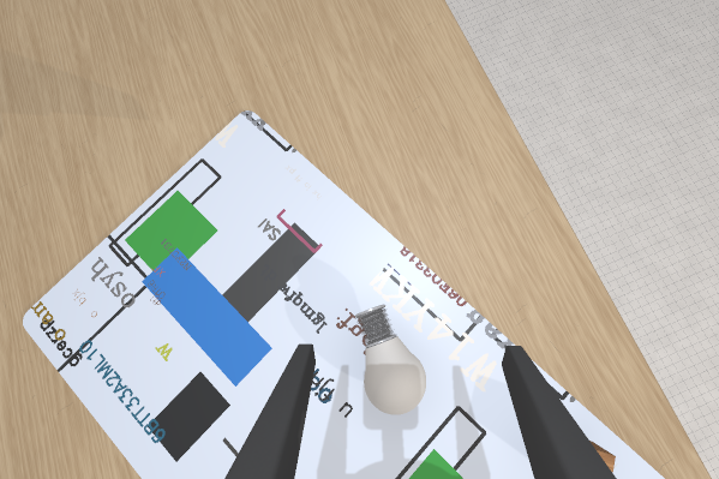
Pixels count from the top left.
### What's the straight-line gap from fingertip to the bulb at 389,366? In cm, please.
roughly 10.6 cm

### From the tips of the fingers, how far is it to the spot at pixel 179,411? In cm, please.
roughly 24.2 cm

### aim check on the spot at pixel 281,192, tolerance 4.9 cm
nope

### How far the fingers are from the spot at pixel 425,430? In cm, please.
roughly 16.2 cm

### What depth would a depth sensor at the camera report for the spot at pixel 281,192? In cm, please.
roughly 31.3 cm

